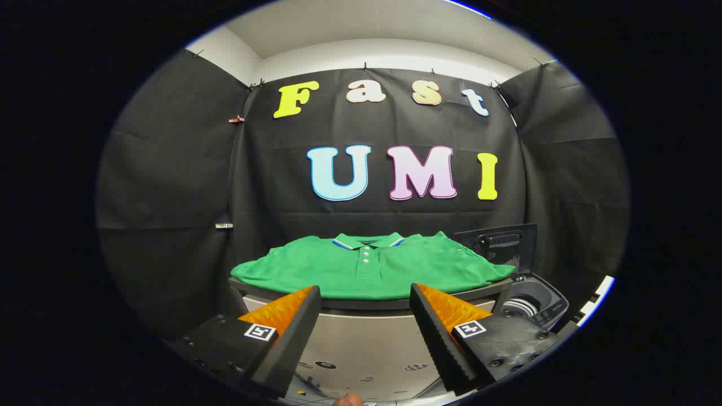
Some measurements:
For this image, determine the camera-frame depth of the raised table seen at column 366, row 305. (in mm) about 184 mm
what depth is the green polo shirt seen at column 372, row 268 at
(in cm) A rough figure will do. about 25 cm
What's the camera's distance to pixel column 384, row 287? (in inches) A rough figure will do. about 8 in
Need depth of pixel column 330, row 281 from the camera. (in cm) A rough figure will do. about 21 cm
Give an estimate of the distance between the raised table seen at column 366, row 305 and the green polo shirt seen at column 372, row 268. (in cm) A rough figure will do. about 7 cm
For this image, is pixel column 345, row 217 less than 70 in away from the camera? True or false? true
